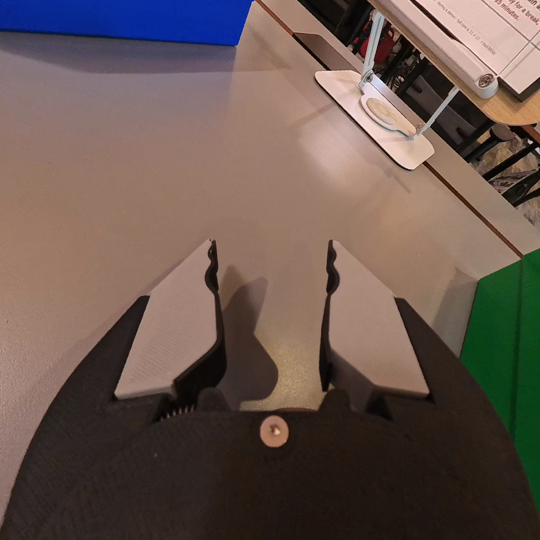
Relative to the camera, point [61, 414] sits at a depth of 6 centimeters.
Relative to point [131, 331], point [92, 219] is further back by 8 centimeters.
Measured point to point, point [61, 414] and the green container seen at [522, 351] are 27 centimeters apart.
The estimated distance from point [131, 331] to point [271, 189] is 19 centimeters.
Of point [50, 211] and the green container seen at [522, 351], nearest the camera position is point [50, 211].
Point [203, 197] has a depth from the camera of 20 centimeters.
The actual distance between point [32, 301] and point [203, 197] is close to 12 centimeters.
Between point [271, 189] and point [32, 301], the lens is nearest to point [32, 301].
